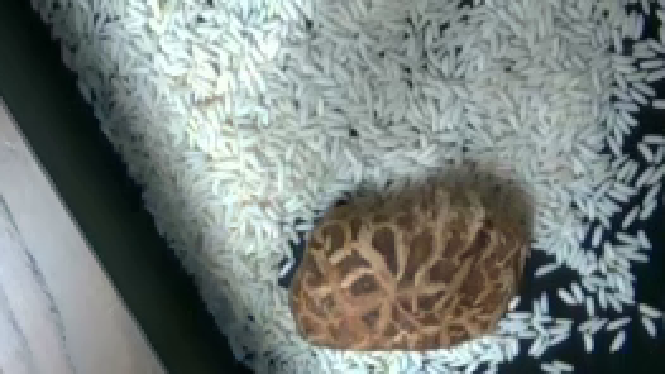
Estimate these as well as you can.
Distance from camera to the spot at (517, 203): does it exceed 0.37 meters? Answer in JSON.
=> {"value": false}
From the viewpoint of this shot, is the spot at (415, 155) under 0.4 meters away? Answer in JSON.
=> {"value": true}
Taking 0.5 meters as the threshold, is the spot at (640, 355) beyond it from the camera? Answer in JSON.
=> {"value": false}
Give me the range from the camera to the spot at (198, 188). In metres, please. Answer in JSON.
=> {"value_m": 0.227}
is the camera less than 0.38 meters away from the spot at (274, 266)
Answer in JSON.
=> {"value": true}
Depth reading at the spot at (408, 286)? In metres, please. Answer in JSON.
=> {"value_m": 0.213}
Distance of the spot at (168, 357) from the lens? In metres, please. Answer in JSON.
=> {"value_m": 0.228}
